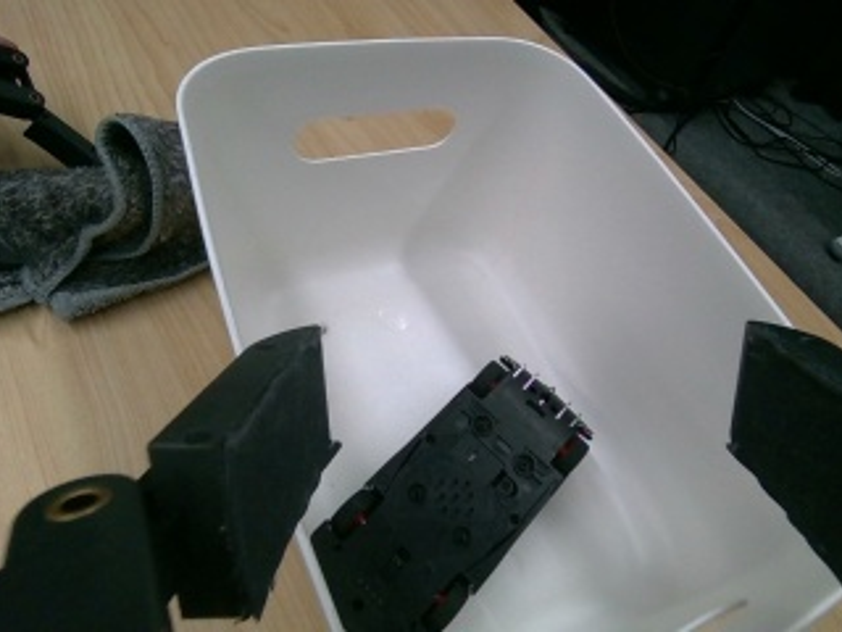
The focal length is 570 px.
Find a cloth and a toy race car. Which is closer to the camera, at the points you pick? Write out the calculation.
Cloth: at (98, 227), depth ≈ 27.5 cm
Toy race car: at (417, 538), depth ≈ 24.4 cm
Comparison: 24.4 < 27.5
Closer: toy race car
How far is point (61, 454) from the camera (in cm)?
26.4
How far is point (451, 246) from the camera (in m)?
0.375
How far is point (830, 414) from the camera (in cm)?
7.5
